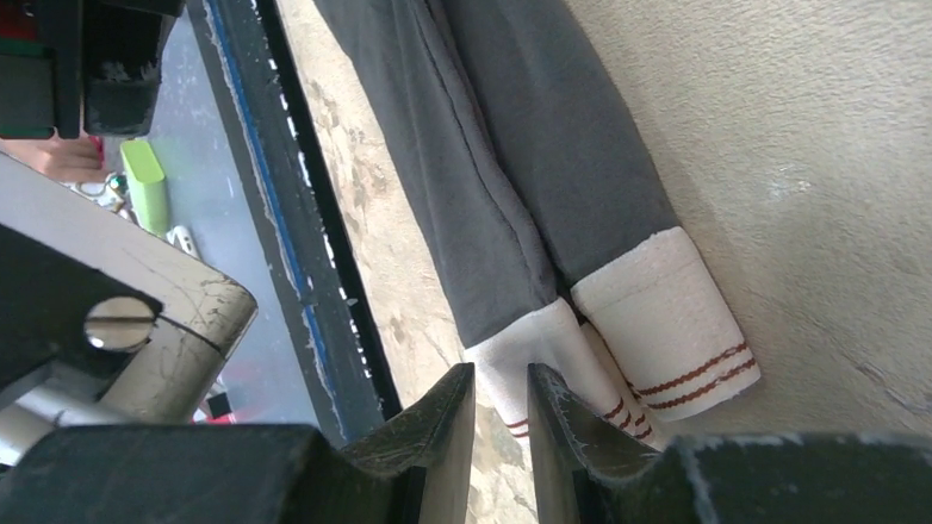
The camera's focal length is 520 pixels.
the grey cloth located at (527,169) from gripper fingertips: 5.7 cm
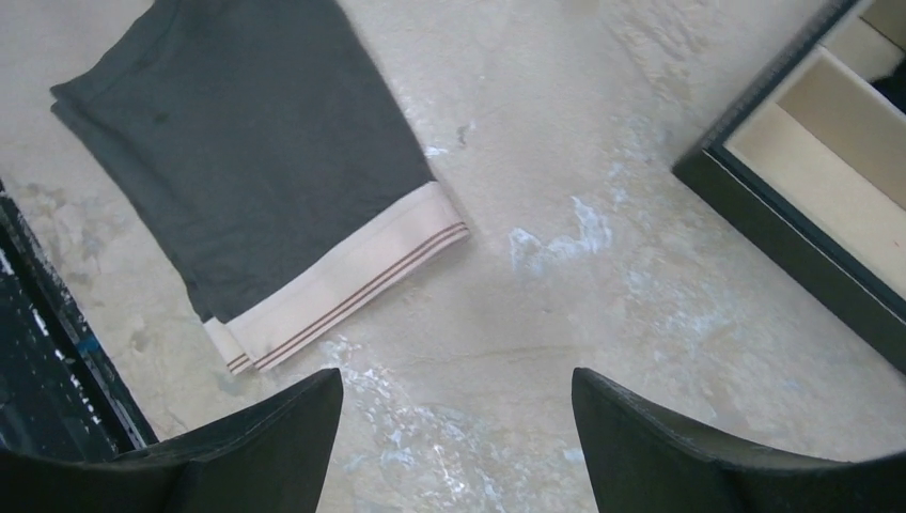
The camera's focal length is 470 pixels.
the grey cloth located at (234,114) from gripper fingertips: 22.5 cm
